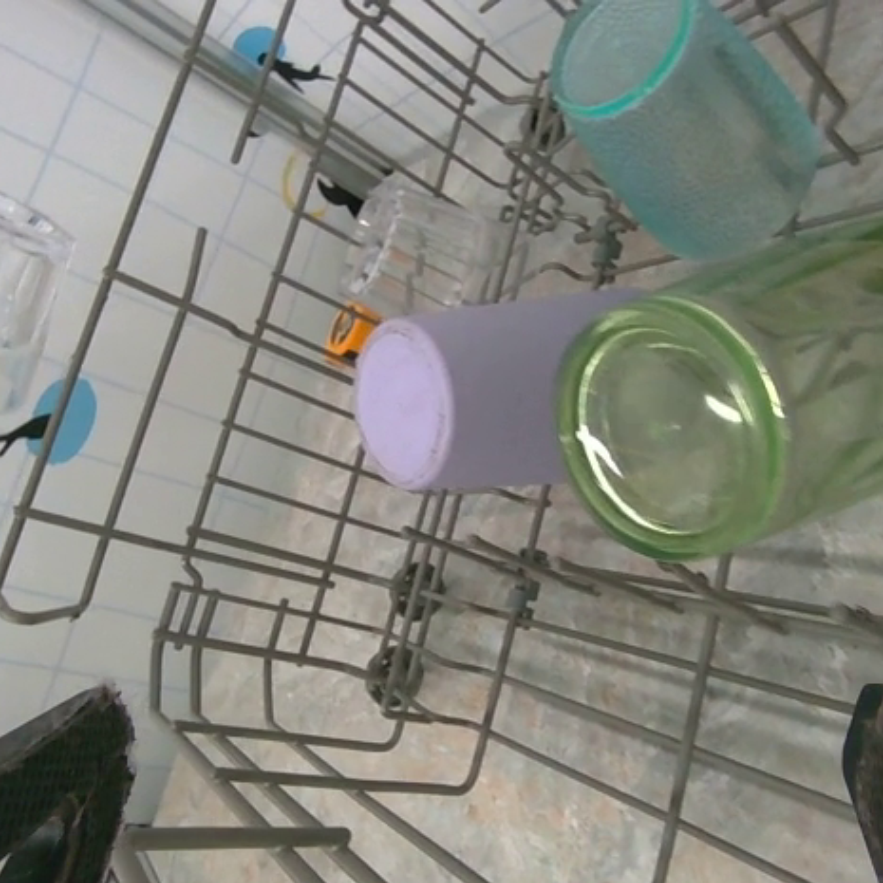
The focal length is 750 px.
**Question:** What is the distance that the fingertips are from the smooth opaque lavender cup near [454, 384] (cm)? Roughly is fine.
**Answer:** Close to 16 cm.

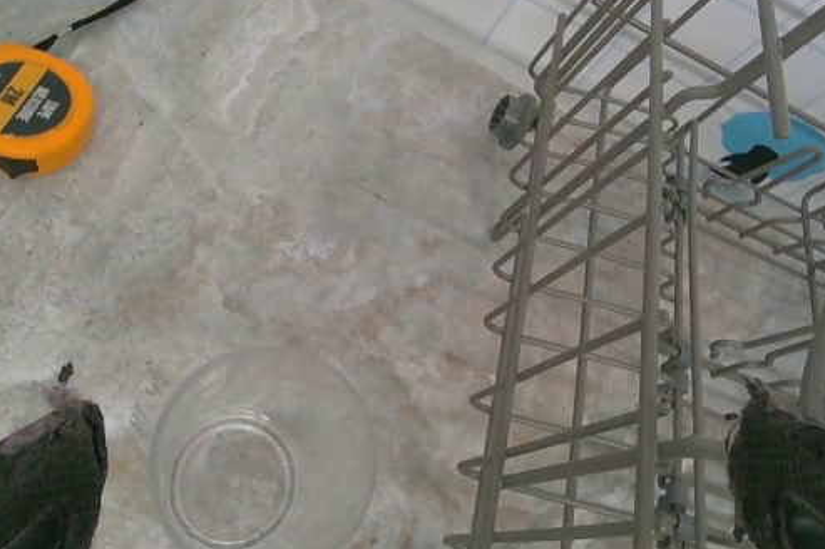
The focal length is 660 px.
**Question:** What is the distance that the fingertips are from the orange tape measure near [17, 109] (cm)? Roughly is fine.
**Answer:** Close to 27 cm.

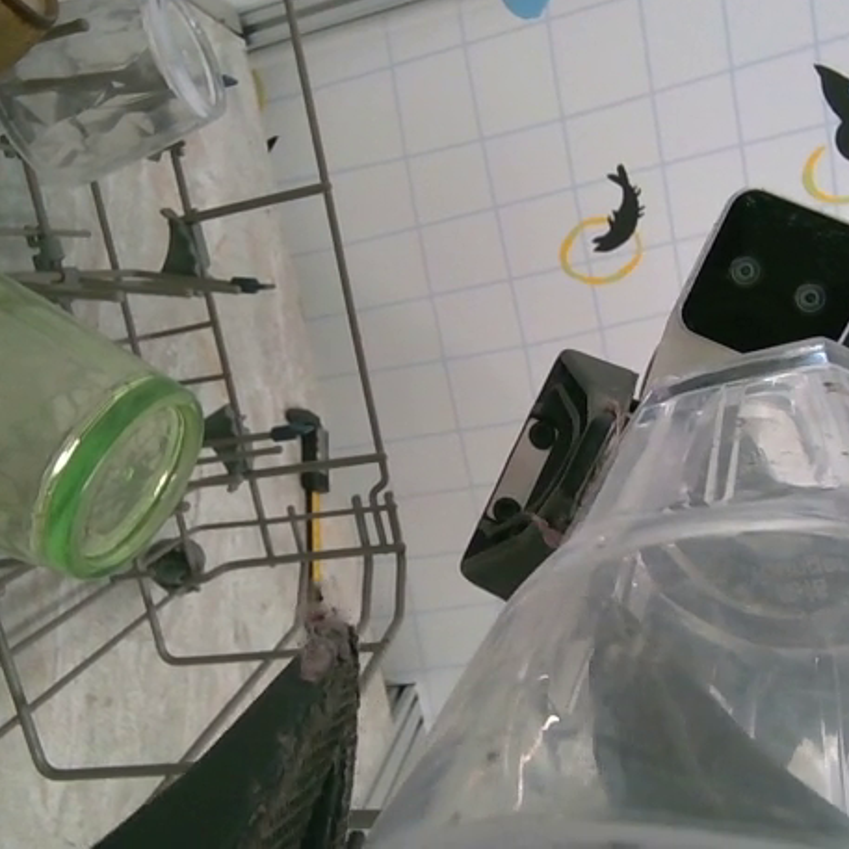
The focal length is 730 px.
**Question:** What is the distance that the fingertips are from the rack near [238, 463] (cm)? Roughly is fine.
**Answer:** Close to 35 cm.

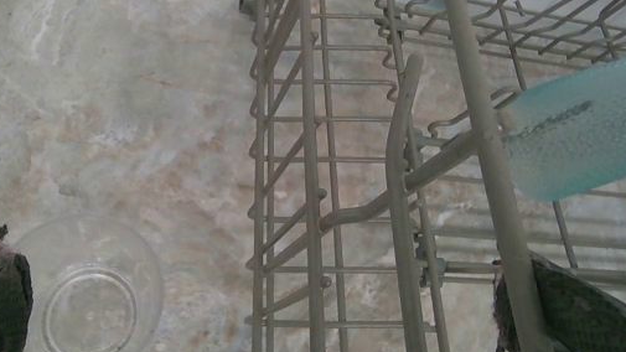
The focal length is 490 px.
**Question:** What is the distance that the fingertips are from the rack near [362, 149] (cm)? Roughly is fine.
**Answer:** Close to 28 cm.

